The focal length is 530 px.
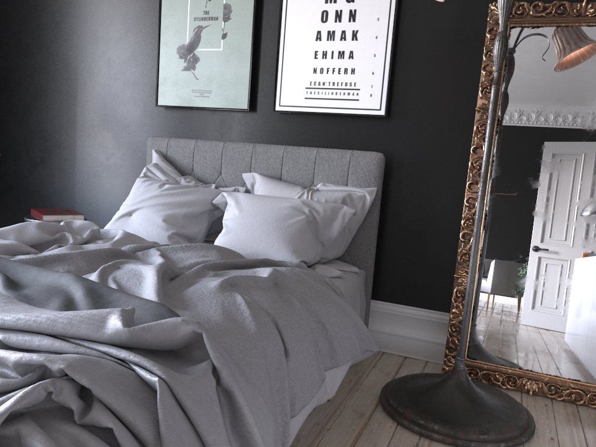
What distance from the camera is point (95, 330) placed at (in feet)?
4.58

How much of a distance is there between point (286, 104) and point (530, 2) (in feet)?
5.15

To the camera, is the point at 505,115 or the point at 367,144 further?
the point at 367,144

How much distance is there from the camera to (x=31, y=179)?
15.0 ft

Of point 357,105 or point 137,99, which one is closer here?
point 357,105

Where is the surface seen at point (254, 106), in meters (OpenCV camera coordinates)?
(-0.31, -0.82, 3.72)

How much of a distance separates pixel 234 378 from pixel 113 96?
3.36 meters

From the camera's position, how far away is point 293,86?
140 inches

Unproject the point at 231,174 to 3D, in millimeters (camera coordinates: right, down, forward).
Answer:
(-454, -335, 3634)

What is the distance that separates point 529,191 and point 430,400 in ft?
4.27

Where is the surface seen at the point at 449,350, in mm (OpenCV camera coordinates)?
(906, 760, 3148)

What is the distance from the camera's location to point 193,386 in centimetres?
131

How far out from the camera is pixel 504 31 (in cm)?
246

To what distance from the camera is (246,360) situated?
1.71 m

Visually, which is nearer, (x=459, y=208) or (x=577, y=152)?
(x=577, y=152)

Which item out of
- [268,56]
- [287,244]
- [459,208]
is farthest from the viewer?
[268,56]

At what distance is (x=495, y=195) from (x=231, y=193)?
1566 mm

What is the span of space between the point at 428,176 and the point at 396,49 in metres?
0.82

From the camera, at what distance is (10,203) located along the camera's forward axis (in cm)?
470

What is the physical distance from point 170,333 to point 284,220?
1.59 meters

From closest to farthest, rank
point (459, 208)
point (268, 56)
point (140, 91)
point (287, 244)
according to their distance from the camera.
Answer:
point (287, 244) → point (459, 208) → point (268, 56) → point (140, 91)

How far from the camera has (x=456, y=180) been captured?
325cm

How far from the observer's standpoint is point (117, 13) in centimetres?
409
